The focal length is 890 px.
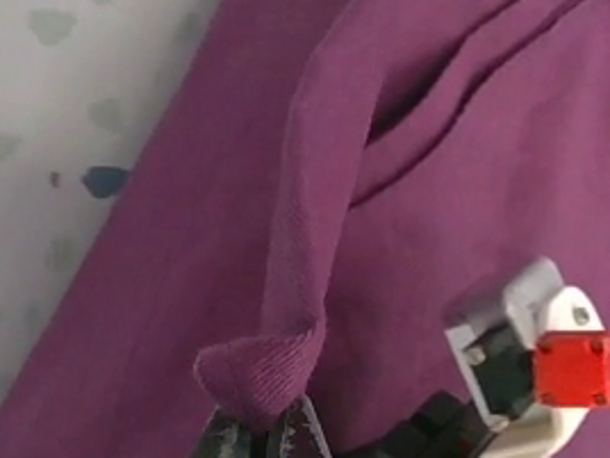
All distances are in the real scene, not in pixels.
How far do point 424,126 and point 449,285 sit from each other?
2.76 inches

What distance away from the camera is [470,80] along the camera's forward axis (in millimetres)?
364

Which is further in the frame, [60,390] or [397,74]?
[397,74]

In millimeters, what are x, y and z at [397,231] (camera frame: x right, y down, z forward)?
(37, 1, 354)

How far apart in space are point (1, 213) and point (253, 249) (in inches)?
3.18

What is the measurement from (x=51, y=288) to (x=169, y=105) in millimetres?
71

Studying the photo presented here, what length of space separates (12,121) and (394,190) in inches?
5.89

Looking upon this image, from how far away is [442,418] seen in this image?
0.288m

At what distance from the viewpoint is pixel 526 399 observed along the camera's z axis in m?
0.236

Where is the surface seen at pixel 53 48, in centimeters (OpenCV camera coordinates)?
(-7.4, -5.3, 26.3)

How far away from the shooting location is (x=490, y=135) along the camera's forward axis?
37.8cm

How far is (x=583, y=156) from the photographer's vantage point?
1.368 ft

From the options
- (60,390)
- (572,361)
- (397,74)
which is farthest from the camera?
(397,74)

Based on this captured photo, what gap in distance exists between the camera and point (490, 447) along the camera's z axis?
10.09 inches

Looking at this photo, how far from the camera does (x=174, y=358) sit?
0.253m

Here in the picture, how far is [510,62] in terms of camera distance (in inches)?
14.66

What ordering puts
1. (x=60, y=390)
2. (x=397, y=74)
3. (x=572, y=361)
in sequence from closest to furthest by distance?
(x=572, y=361) → (x=60, y=390) → (x=397, y=74)

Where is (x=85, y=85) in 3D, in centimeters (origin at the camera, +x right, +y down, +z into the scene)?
(-6.7, -4.3, 27.2)

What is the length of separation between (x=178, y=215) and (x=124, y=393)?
0.054m

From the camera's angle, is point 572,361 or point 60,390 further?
point 60,390

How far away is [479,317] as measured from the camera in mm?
242
